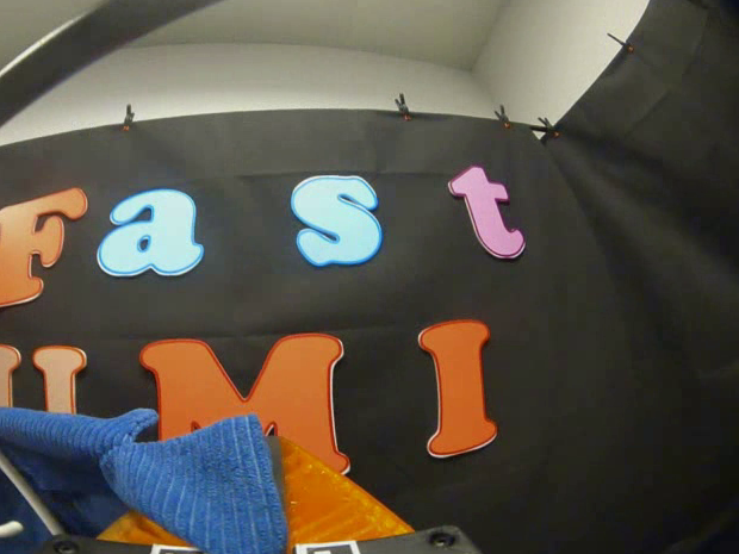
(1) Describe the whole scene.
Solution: Colourful cut-out letters are arranged in two rows on a black backdrop that is clipped up along its top edge, with a pale wall and ceiling above. In the foreground, orange gripper fingers are at the bottom edge, with a ribbed blue cloth item in front of them. A dark curved bar crosses the top left corner.
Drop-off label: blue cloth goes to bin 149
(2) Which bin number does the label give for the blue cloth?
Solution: The label gives bin 149 for the blue cloth.
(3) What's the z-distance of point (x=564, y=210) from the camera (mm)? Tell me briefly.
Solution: I'd estimate 1071 mm.
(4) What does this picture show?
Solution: It shows a gripper with a blue ribbed cloth item in front of a black backdrop decorated with large colourful letters.
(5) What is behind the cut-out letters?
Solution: They are on a black sheet of material hung up with small clips.
